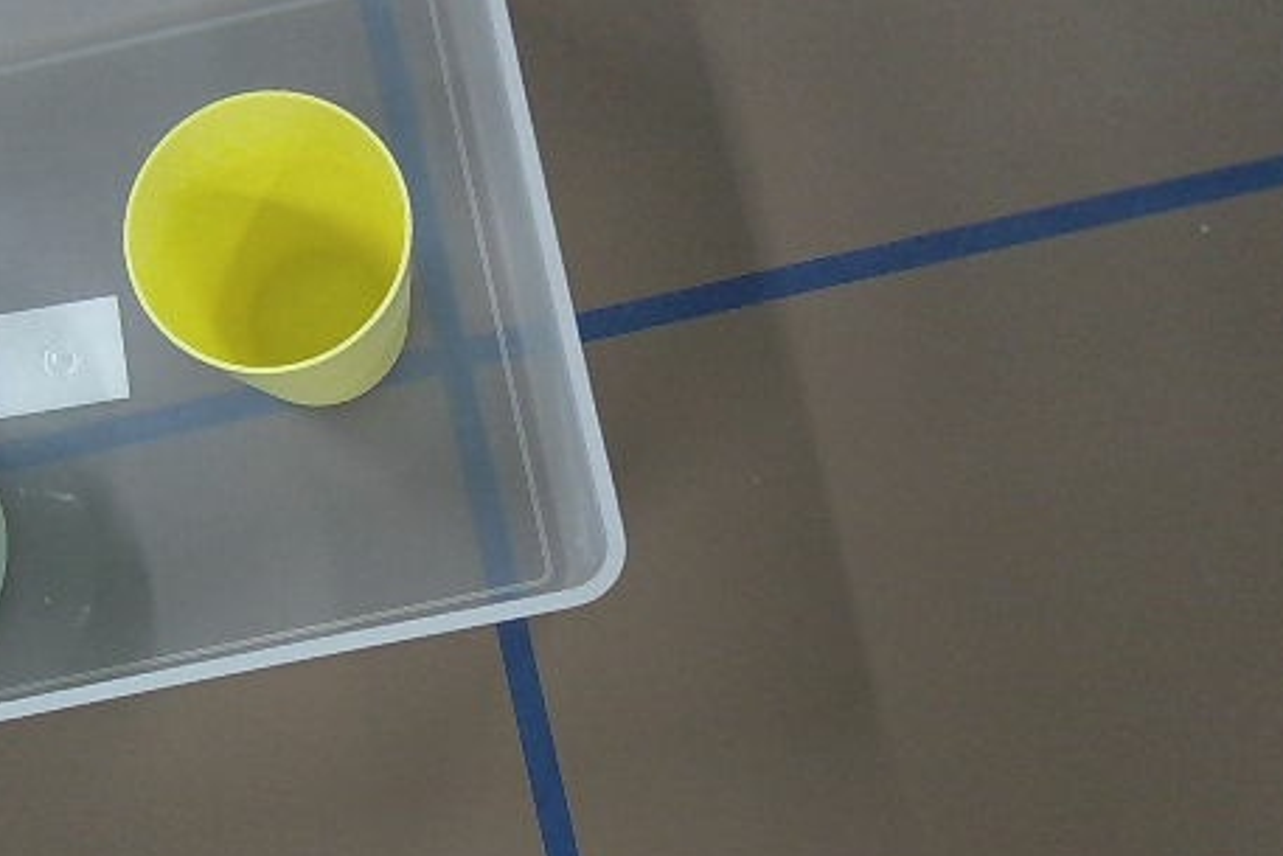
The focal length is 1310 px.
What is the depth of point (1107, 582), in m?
0.403
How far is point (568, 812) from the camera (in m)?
0.404
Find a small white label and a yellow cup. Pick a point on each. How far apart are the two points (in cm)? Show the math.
Small white label: at (57, 355), depth ≈ 42.9 cm
Yellow cup: at (268, 228), depth ≈ 40.6 cm
Gap in the image plane ≈ 8.1 cm
Depth gap = 42.9 − 40.6 = 2.3 cm
Straight-line distance = √(gap in the image plane² + depth gap²) = √(8.1² + 2.3²) = 8.4 cm
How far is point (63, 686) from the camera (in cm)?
41.7
